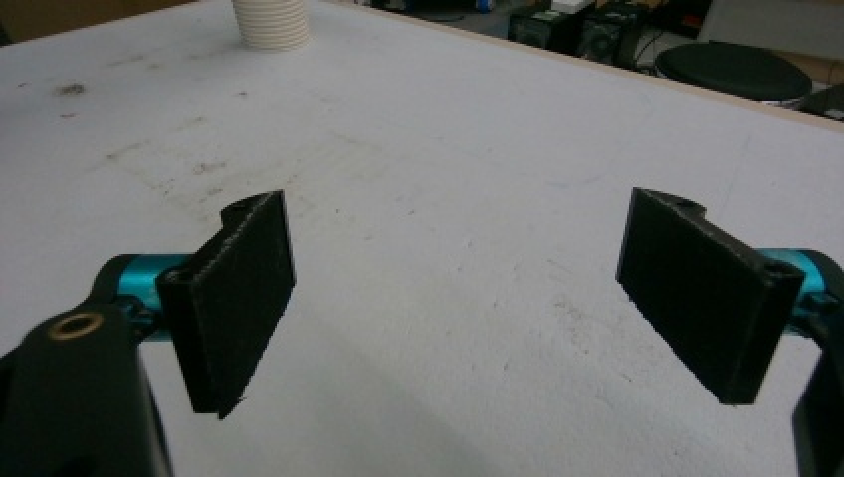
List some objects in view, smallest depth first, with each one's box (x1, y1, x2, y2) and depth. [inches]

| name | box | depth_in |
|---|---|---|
| black round stool | [655, 44, 812, 109] | 37.1 |
| black speaker | [508, 6, 593, 56] | 57.1 |
| black speaker | [575, 2, 649, 70] | 59.1 |

